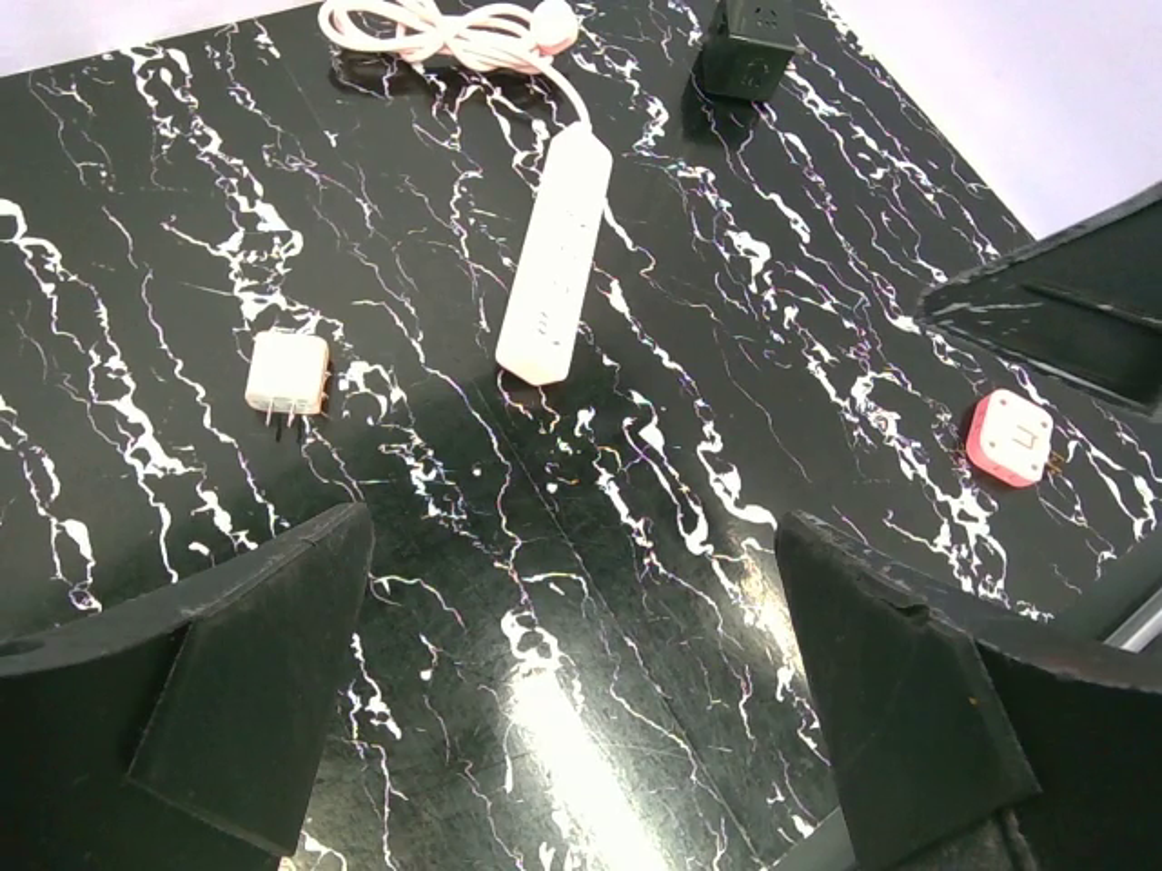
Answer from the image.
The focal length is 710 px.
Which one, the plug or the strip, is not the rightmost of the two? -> the plug
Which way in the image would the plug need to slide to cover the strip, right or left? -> right
